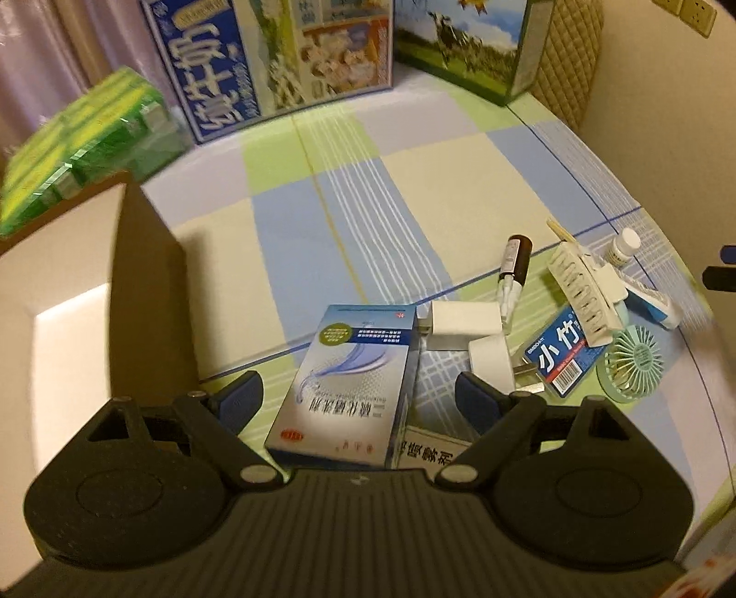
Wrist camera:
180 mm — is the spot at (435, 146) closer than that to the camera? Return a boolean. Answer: False
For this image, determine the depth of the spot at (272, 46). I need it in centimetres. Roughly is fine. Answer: Around 31 cm
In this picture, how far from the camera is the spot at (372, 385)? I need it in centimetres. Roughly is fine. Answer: Around 18 cm
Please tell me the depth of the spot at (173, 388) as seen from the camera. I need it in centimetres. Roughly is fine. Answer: Around 20 cm
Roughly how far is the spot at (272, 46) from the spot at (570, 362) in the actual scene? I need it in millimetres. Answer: Around 428 mm
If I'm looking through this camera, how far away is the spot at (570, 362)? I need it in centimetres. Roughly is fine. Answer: Around 22 cm
